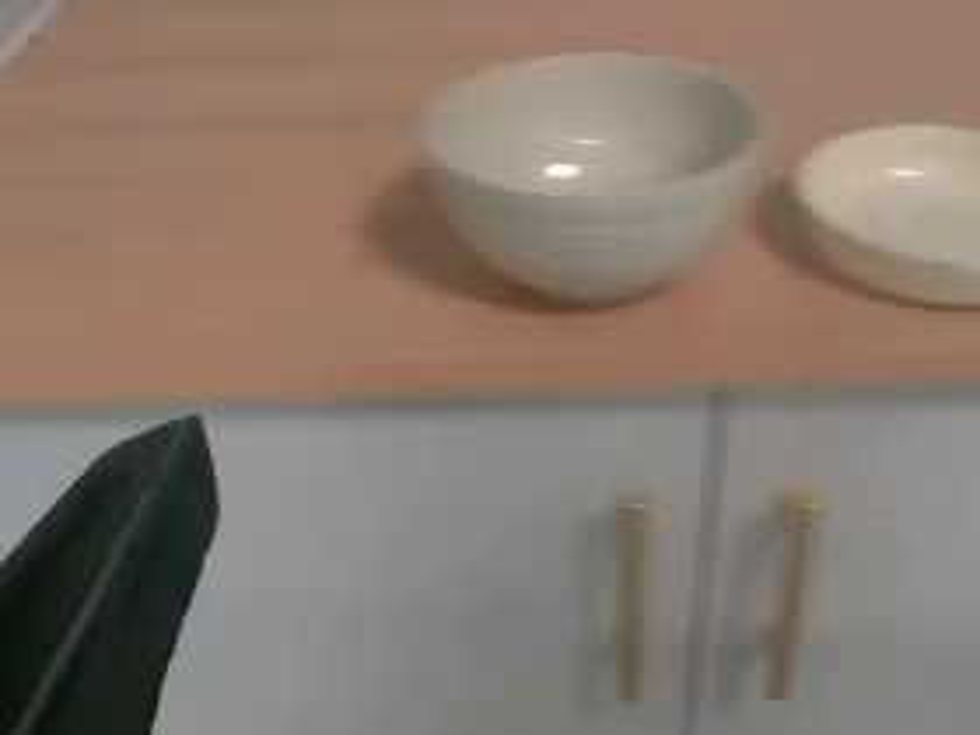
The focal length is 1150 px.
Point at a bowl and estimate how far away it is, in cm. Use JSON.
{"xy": [596, 145], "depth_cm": 52.8}
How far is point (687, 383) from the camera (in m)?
0.46
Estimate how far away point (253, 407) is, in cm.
48.1
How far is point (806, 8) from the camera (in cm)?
78.5
